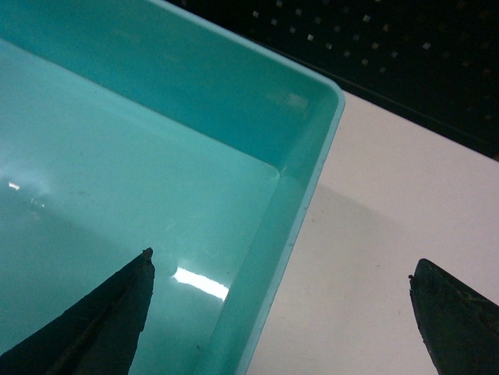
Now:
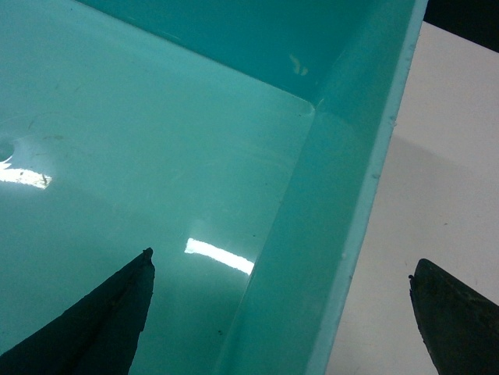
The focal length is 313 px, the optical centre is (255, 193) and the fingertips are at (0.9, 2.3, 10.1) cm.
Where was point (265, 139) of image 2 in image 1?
[240, 197]
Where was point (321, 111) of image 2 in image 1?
[284, 175]
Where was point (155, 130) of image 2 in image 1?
[155, 188]
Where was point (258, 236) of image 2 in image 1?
[231, 273]
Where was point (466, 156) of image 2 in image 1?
[396, 211]
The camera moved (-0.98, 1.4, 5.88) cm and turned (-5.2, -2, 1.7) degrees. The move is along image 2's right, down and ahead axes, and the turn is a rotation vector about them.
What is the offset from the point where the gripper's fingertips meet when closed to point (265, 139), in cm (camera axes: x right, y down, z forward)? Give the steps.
Match in image 1: (240, 197)
Lens distortion: small
Corrected for the turn = (240, 197) rotated by (5.2, 2, -1.7) degrees = (251, 169)
Shift in y = 169 − 139 = 30 px
Pixels from centre = 169 − 193 = -24 px
Depth = (focal length × move down − pixels from centre × move ahead) / shift = (313 × 1.4 − (-24) × 5.88) / 30 = (438.2 − (-141.12)) / 30 = 579.32 / 30 = 19.3 cm
Right of the camera = (x − centre x) × depth / focal length = (265 − 255) × 19.3 / 313 = 0.6 cm
Down from the camera = (y − centre y) × depth / focal length = (139 − 193) × 19.3 / 313 = -3.3 cm
From the fingertips = (right, down, depth) − fingertips = (0.6, -3.3, 19.3) − (0.9, 2.3, 10.1) = (-0.3, -5.6, 9.2) cm
Is that point where the fingertips would close? no
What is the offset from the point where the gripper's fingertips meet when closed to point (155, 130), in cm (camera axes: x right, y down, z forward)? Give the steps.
Match in image 1: (155, 188)
Lens distortion: small
Corrected for the turn = (155, 188) rotated by (5.2, 2, -1.7) degrees = (166, 162)
Shift in y = 162 − 130 = 32 px
Pixels from centre = 162 − 193 = -31 px
Depth = (focal length × move down − pixels from centre × move ahead) / shift = (313 × 1.4 − (-31) × 5.88) / 32 = (438.2 − (-182.28)) / 32 = 620.48 / 32 = 19.4 cm
Right of the camera = (x − centre x) × depth / focal length = (155 − 255) × 19.4 / 313 = -6.2 cm
Down from the camera = (y − centre y) × depth / focal length = (130 − 193) × 19.4 / 313 = -3.9 cm
From the fingertips = (right, down, depth) − fingertips = (-6.2, -3.9, 19.4) − (0.9, 2.3, 10.1) = (-7.1, -6.2, 9.3) cm
Is that point where the fingertips would close? no
